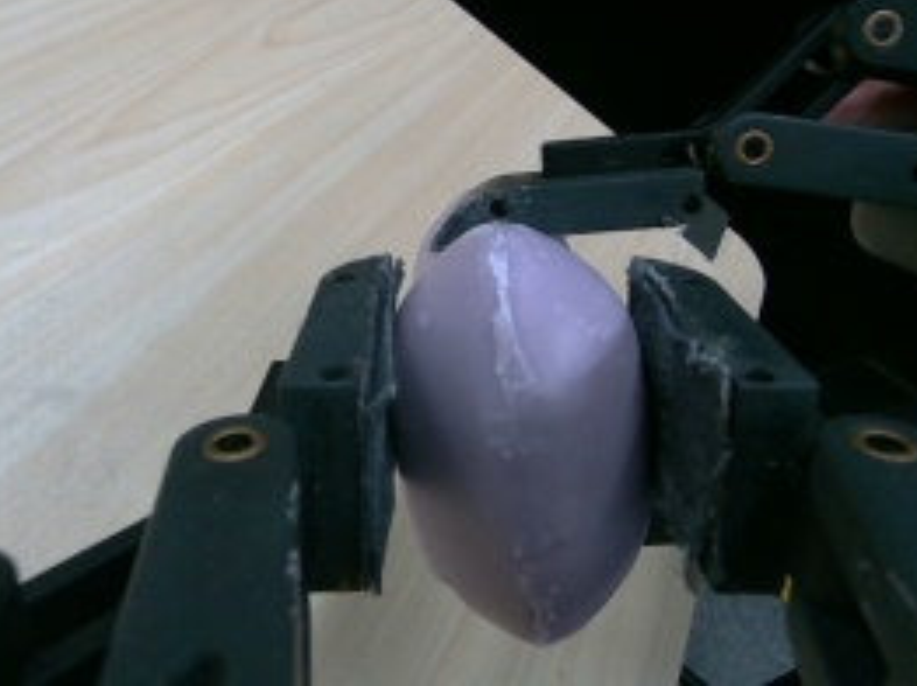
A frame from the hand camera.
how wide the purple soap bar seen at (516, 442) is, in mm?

28

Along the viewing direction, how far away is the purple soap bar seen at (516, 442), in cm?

8.0

